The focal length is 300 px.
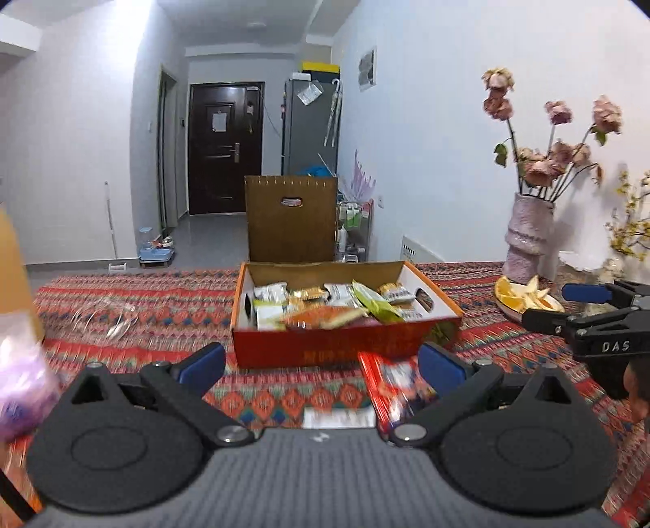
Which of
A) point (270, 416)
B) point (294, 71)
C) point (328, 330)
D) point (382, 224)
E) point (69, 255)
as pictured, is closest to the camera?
point (270, 416)

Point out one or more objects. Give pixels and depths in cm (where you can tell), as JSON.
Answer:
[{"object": "green packet", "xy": [372, 303]}, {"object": "purple bag", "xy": [20, 385]}, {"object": "white cable", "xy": [109, 317]}, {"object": "orange cardboard box", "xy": [345, 345], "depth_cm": 38.4}, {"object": "orange packet", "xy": [320, 316], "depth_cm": 42.3}, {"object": "red snack packet", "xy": [389, 385], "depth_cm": 32.4}]

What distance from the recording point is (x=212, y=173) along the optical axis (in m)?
4.36

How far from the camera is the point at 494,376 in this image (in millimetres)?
82

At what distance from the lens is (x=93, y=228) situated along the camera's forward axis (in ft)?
7.37

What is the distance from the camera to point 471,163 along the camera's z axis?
1.08m

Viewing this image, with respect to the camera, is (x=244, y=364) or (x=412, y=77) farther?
(x=412, y=77)

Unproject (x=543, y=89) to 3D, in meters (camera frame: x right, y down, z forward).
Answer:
(0.690, -0.564, 0.631)

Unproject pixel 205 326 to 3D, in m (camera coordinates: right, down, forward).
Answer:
(-0.195, 0.093, 0.472)

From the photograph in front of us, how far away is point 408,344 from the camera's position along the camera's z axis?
0.41 metres

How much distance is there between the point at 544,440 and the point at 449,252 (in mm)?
1361

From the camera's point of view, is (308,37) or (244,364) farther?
(308,37)

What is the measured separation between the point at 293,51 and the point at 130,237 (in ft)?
11.43

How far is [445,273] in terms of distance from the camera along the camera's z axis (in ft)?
2.47

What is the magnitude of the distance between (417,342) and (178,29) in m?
4.34

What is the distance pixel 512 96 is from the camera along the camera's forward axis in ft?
2.53

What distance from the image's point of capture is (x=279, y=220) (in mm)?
1256

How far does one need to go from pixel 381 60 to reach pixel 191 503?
235.5 cm
